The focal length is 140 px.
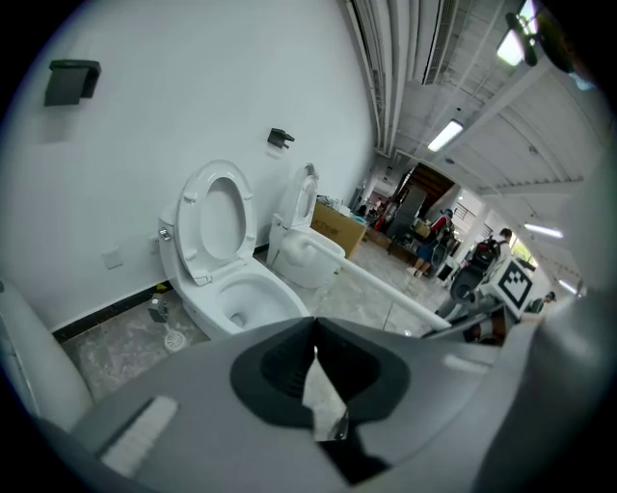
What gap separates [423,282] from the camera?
281.8 cm

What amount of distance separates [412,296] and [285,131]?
271.9cm

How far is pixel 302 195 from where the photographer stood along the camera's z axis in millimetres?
1175

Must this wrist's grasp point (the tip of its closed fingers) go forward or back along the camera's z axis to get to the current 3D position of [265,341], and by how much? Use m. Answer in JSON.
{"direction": "back", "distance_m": 0.041}

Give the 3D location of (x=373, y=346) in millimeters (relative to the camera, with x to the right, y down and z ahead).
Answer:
(31, 51, 63)

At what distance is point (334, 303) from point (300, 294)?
331 mm

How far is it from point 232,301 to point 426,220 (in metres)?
5.143

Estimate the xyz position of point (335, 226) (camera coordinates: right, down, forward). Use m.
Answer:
(0.282, -0.235, 1.751)

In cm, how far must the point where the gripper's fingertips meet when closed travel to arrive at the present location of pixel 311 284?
124.2

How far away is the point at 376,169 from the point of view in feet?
16.419

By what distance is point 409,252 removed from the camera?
3535mm

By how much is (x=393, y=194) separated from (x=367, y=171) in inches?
51.92

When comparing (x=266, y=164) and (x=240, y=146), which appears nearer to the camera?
(x=240, y=146)

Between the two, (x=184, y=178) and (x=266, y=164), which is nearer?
(x=184, y=178)

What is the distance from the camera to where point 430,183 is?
12.624ft

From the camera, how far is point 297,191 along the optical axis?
3.612 feet

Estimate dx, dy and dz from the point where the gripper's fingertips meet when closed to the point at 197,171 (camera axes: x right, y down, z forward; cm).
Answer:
(-39.0, -29.9, 26.6)

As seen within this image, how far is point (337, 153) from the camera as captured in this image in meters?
1.954

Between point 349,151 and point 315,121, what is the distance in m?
1.369

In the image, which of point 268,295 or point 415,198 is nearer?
point 268,295

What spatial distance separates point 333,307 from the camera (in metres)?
1.246

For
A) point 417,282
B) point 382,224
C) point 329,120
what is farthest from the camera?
point 382,224

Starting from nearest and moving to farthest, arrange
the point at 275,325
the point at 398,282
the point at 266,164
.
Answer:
the point at 275,325
the point at 266,164
the point at 398,282

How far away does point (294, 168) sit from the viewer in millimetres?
1321

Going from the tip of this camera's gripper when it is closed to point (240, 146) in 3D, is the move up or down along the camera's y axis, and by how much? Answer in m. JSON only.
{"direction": "up", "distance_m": 0.657}

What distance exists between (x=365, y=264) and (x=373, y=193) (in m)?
4.022

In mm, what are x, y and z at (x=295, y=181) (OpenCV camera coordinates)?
(-139, -517, 1103)
